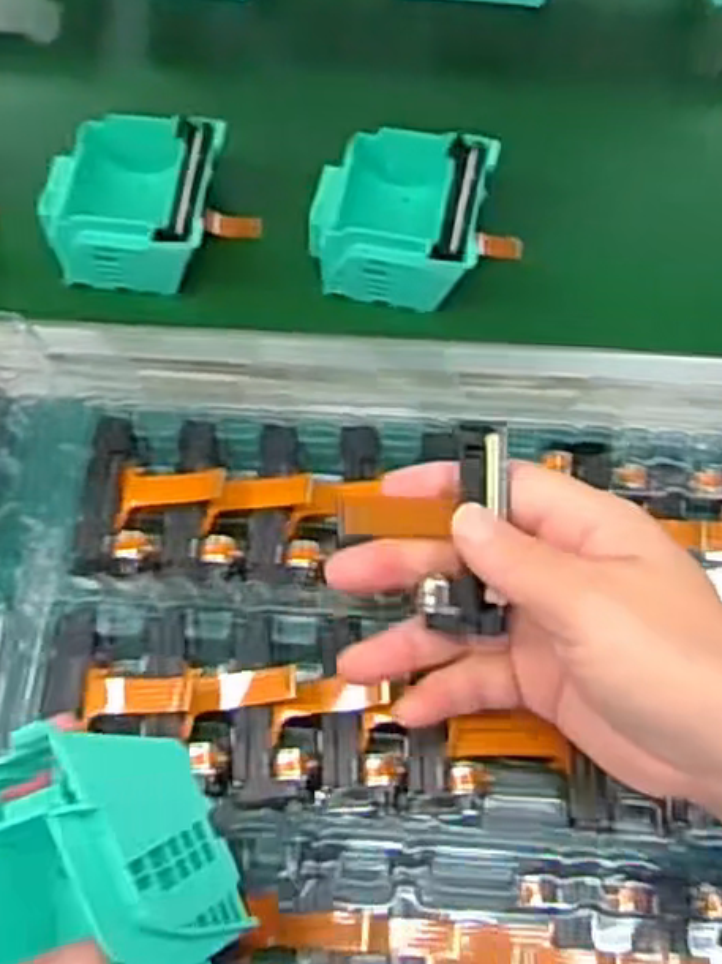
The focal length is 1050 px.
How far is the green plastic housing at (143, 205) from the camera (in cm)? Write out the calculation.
Opposite edges: (37, 205), (206, 205)
Physical size ≈ 7.9 cm
Size in the image = 206 − 37 = 169 px
Distance from the camera = focal length × physical size ÷ size in the image = 1050 × 7.9 ÷ 169 = 49.1 cm
